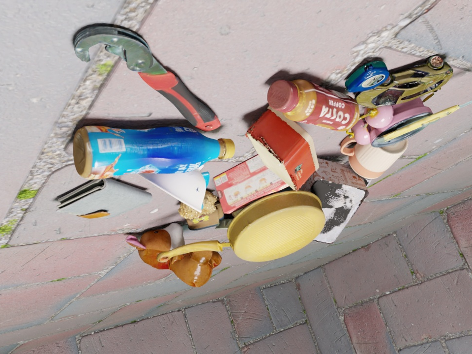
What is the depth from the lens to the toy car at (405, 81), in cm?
71.3
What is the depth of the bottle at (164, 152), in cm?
60.5
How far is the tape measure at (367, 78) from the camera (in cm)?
65.3
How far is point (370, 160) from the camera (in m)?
0.872
